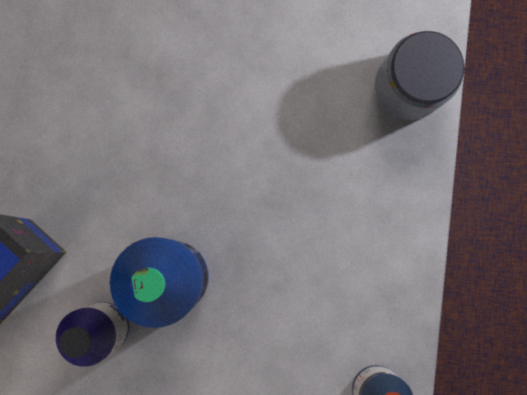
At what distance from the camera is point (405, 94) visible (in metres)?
1.043

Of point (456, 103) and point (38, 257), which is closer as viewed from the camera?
point (38, 257)

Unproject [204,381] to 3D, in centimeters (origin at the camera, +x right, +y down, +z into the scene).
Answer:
(-7.1, 22.3, 113.6)

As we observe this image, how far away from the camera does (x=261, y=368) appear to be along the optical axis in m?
1.139

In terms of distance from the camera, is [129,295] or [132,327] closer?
[129,295]

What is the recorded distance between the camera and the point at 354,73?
3.817ft

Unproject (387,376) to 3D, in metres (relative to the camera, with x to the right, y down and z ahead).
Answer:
(0.138, 0.199, 1.042)

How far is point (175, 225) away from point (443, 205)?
0.330m

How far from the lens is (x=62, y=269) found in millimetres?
1141

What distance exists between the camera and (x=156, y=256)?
879 millimetres

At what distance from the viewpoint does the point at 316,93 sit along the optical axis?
116.1cm

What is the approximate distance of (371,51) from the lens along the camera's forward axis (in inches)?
45.89

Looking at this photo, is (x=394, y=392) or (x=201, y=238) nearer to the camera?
(x=394, y=392)

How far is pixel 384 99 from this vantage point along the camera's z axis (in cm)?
112.7

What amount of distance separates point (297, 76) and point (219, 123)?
113mm

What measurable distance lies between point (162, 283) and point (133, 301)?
0.052 meters

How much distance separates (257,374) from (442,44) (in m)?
0.448
